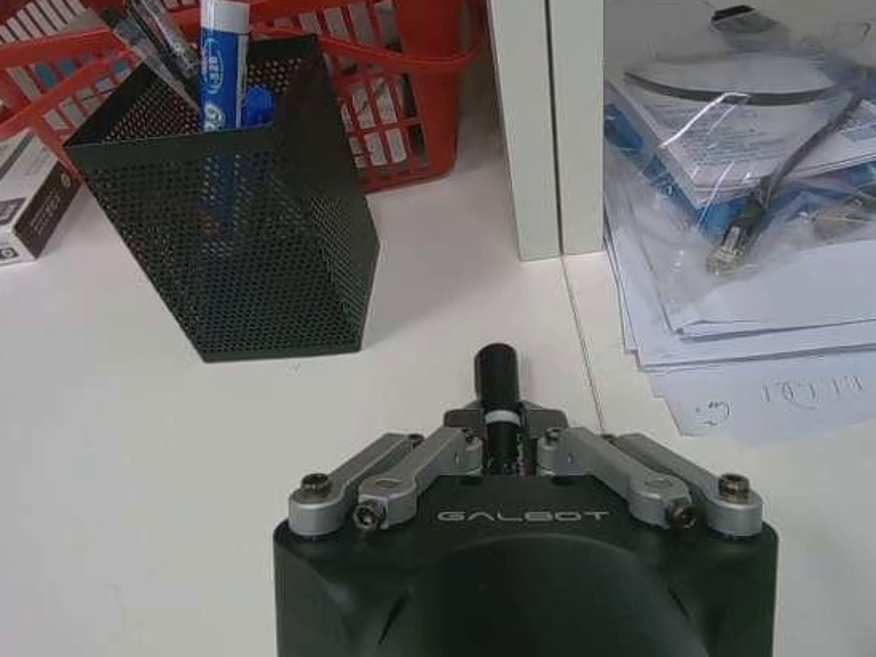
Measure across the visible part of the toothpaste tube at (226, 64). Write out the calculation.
Physical size ≈ 1.6 cm
Opposite edges: (200, 64), (246, 65)
Apparent size = √((246 − 200)² + (65 − 64)²) = 46 px
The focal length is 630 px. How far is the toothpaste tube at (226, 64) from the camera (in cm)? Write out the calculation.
Distance = focal length × physical size ÷ apparent size = 630 × 1.6 ÷ 46 = 21.9 cm
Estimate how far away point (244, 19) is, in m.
0.224
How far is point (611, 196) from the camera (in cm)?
29.2
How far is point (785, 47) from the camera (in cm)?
32.7
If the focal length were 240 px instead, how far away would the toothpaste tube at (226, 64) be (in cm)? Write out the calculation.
Distance = focal length × physical size ÷ apparent size = 240 × 1.6 ÷ 46 = 8.3 cm
